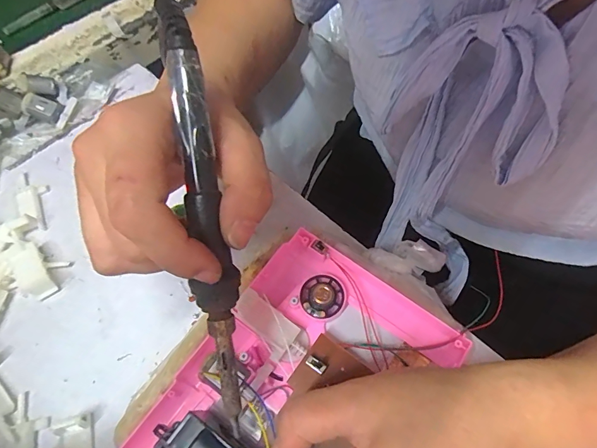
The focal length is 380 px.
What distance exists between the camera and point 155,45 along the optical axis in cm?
43.3

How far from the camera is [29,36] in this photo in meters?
0.418

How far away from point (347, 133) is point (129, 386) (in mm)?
301

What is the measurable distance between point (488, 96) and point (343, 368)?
0.171 m

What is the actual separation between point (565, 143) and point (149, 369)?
11.41 inches

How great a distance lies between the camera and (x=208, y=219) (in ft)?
0.577

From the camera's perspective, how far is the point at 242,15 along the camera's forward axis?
0.302m

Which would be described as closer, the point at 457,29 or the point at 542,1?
the point at 542,1

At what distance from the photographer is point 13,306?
0.943 feet

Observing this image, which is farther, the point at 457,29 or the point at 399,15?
the point at 399,15

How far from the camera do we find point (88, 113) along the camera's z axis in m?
0.370

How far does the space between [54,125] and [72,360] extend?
0.205m

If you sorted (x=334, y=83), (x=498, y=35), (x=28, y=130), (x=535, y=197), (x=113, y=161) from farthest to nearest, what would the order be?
(x=334, y=83) > (x=28, y=130) > (x=535, y=197) > (x=498, y=35) > (x=113, y=161)

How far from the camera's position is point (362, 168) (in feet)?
1.274

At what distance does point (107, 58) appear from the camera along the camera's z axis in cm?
40.1

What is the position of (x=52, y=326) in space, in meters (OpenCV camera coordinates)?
(-0.169, 0.072, 0.282)

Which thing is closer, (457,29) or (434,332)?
(457,29)

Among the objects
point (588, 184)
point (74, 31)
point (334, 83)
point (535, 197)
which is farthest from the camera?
point (334, 83)

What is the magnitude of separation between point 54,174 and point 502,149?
34.3 cm

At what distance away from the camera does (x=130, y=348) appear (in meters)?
0.274

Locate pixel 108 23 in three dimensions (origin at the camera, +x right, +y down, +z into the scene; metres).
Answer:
(-0.181, -0.194, 0.397)

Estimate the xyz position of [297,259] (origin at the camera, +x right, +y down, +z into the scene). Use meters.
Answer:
(0.001, 0.024, 0.259)

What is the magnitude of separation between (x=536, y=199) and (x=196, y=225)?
0.646ft
